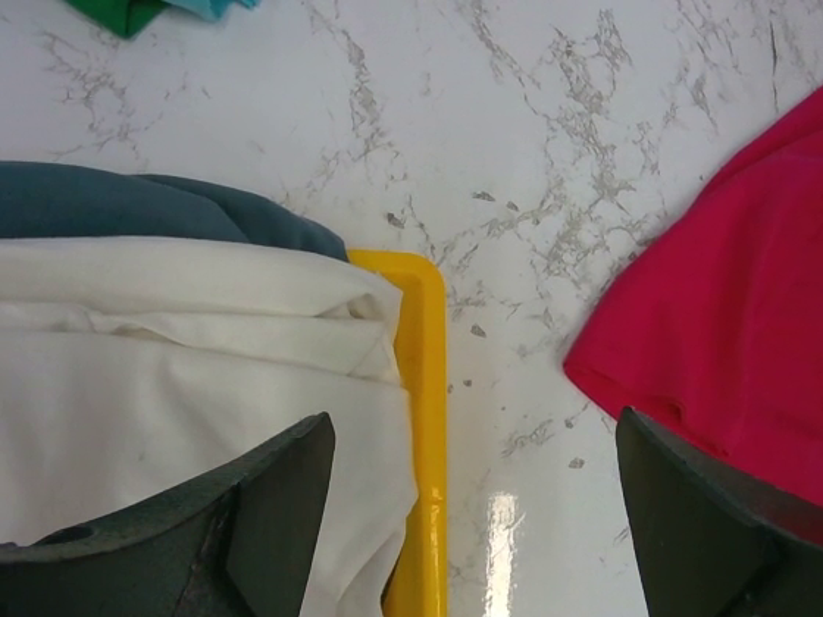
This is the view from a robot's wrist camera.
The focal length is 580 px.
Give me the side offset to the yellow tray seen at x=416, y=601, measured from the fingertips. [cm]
2.8 cm left.
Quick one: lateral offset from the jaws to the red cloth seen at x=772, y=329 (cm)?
21.5 cm right.
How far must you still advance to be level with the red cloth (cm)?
Approximately 19.8 cm.
